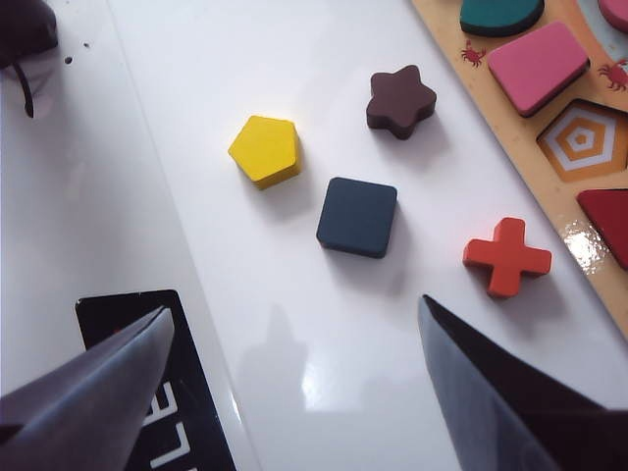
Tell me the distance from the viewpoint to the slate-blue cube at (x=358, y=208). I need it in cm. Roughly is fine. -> 21
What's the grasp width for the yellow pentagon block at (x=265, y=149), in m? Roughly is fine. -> 0.03
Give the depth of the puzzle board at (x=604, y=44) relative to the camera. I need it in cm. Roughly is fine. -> 20
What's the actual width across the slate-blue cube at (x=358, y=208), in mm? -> 32
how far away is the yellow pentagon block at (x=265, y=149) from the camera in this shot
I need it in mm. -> 221
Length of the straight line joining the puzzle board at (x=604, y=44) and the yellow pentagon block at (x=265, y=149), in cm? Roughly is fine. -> 16
